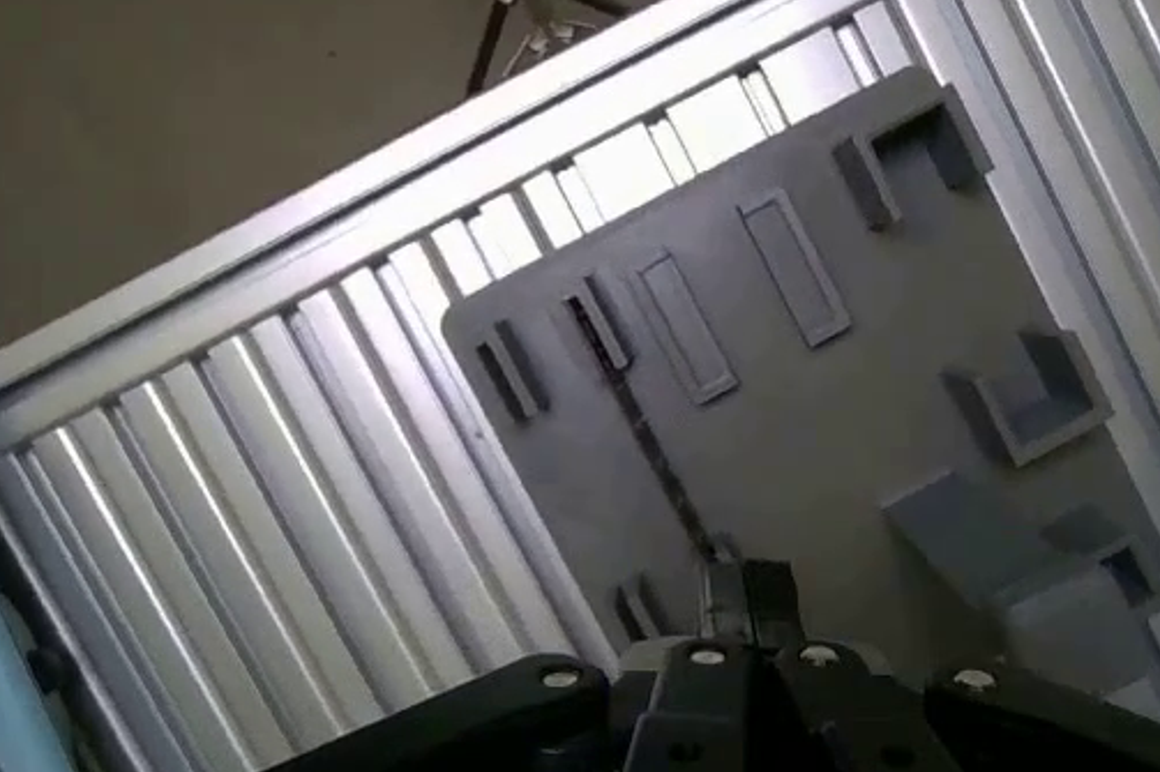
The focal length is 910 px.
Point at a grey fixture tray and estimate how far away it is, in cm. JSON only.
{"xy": [810, 349], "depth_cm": 34.0}
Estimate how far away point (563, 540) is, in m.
0.346
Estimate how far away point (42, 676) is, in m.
0.333
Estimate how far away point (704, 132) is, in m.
0.344
